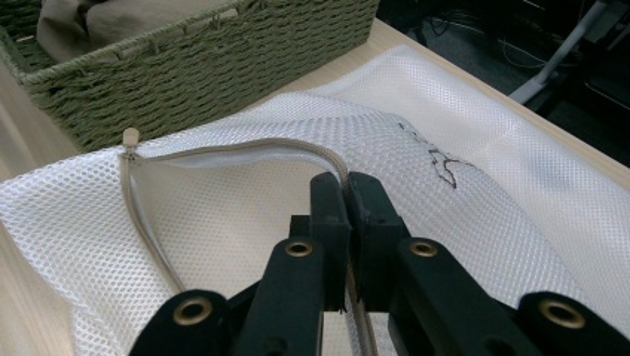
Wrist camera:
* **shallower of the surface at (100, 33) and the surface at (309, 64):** The surface at (100, 33)
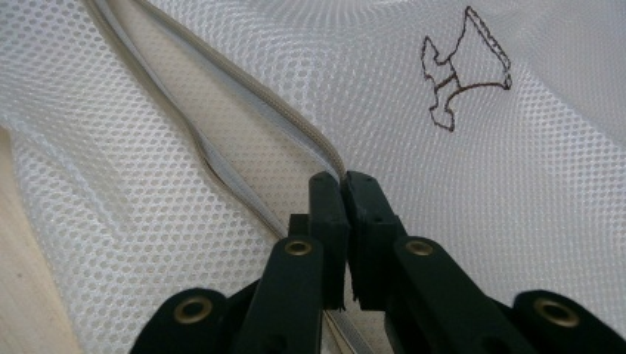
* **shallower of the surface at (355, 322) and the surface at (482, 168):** The surface at (355, 322)
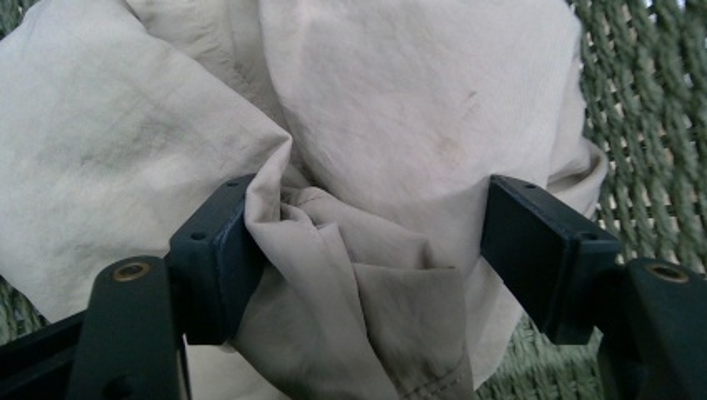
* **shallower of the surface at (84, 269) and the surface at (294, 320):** The surface at (294, 320)
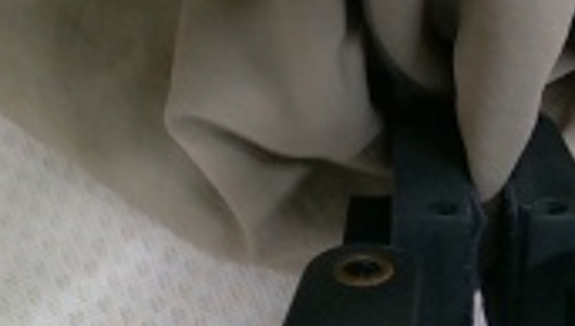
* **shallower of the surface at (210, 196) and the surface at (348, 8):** The surface at (348, 8)
